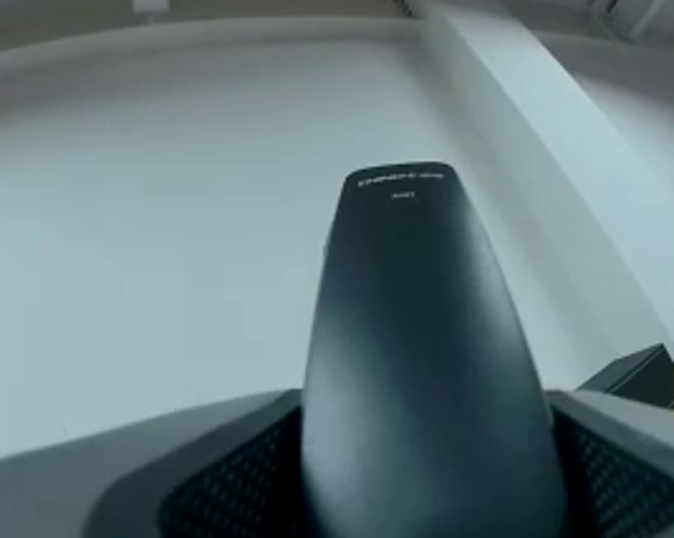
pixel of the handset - (430, 433)
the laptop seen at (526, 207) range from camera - not found
